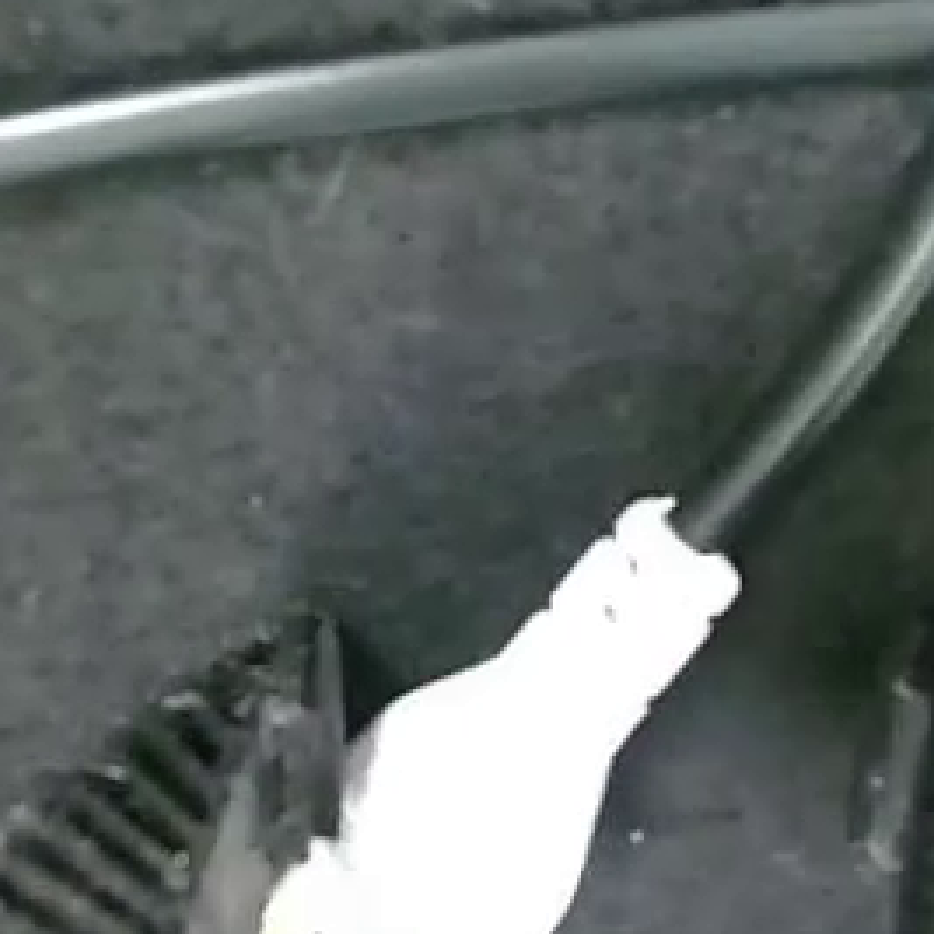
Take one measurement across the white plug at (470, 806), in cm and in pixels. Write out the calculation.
Physical span ≈ 1.9 cm
Opposite edges: (355, 748), (583, 863)
Span in pixels = sqrt((583 - 355)^2 + (863 - 748)^2) = 255 px
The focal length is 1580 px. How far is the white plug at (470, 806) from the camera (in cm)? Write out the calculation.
Distance = focal length * physical span / span in pixels = 1580 * 1.9 / 255 = 11.8 cm
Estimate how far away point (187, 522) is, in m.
0.113
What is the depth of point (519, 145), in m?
0.099
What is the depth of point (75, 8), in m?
0.096
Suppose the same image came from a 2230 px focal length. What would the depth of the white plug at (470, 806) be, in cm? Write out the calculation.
Distance = focal length * physical span / span in pixels = 2230 * 1.9 / 255 = 16.6 cm
